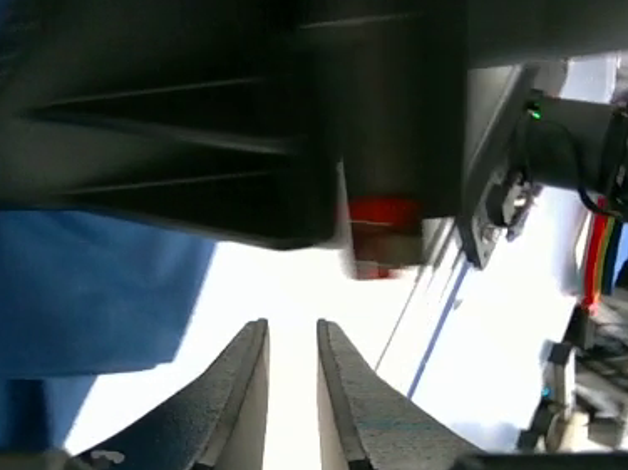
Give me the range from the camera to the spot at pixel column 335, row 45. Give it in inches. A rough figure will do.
4
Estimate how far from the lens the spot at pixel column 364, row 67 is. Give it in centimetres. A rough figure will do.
9
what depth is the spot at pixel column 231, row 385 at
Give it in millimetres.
103
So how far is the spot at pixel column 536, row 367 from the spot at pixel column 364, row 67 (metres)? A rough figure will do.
0.78
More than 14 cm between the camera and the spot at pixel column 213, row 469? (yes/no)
No.
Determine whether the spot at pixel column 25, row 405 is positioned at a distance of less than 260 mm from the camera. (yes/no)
Yes.
